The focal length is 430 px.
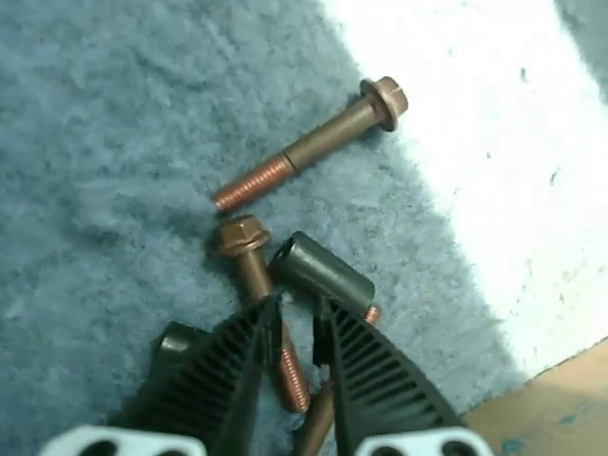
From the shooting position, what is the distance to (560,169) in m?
0.177

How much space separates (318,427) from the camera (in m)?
0.153

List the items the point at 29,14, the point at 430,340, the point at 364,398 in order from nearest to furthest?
the point at 364,398, the point at 29,14, the point at 430,340

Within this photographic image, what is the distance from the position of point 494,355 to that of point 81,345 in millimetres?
156

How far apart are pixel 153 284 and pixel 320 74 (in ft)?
0.309

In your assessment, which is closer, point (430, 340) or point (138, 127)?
point (138, 127)

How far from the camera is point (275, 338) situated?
11.7 cm

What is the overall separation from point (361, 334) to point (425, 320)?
2.77 inches

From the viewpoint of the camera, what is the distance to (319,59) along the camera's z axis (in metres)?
0.154

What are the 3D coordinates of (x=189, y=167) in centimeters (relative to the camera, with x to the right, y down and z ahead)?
(-4.3, -2.1, 14.7)

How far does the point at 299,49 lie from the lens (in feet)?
0.500

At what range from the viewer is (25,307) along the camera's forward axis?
13.8 centimetres

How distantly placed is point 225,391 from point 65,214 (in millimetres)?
90

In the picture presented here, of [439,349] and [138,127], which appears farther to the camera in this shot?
[439,349]

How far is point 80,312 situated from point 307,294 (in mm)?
76

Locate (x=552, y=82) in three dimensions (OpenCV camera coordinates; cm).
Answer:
(9.6, -5.9, 17.4)

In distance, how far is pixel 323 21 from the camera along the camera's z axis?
154mm

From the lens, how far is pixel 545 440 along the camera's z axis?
0.148 meters

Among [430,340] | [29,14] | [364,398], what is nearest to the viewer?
[364,398]

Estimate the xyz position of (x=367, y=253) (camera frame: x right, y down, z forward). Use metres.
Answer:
(0.020, 0.009, 0.162)

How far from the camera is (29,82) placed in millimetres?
135

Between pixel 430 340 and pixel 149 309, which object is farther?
pixel 430 340

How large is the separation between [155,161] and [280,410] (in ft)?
0.327
